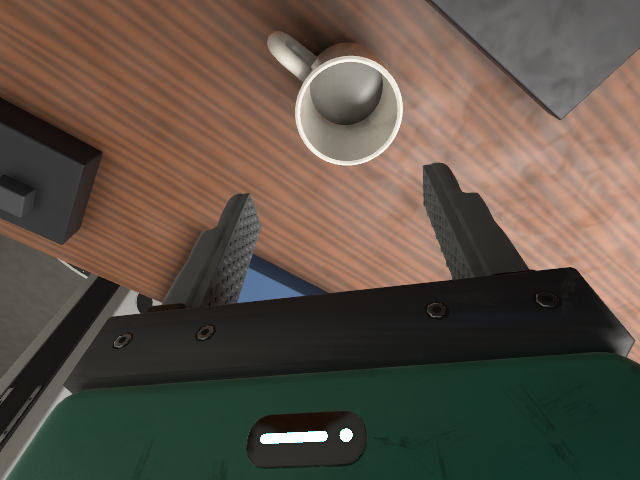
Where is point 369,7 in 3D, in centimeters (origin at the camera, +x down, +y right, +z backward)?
(-18.7, 4.0, -27.9)

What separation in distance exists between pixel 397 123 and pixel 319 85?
0.10 m

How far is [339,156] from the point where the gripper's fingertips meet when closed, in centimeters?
11.9

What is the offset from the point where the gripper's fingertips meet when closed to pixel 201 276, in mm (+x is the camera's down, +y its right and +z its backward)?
(32, -47, 47)

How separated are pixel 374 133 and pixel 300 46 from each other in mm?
90

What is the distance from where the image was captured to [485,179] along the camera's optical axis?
1.192ft

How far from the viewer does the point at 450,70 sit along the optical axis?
30.4 cm

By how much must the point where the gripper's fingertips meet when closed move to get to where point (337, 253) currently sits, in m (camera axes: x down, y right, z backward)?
(0.037, 0.014, -0.267)

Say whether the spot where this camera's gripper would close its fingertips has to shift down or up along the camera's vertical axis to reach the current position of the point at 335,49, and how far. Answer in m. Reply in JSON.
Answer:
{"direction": "up", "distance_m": 0.124}

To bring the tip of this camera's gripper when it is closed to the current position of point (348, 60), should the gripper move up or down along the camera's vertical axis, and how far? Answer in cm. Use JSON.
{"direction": "up", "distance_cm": 9.7}

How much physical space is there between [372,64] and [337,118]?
0.335ft

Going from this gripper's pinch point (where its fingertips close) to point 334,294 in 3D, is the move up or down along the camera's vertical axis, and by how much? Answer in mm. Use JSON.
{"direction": "down", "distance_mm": 32}

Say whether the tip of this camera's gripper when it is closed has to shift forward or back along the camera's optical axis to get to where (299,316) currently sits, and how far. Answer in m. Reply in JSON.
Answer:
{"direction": "back", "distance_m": 0.087}

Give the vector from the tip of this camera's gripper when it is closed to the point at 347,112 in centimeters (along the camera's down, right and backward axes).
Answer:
(-9.9, 1.8, -15.9)

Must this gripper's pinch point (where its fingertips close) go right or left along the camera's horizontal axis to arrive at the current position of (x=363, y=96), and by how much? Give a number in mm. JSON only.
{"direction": "right", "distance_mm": 32}

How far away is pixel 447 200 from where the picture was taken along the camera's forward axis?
125 mm

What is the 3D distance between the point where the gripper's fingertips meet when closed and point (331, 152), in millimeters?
122

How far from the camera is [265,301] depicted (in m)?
0.08

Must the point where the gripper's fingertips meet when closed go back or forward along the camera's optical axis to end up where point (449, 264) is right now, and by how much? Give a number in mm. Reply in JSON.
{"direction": "back", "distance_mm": 44}

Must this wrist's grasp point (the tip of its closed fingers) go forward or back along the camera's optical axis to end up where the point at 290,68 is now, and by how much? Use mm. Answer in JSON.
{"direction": "forward", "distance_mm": 76}
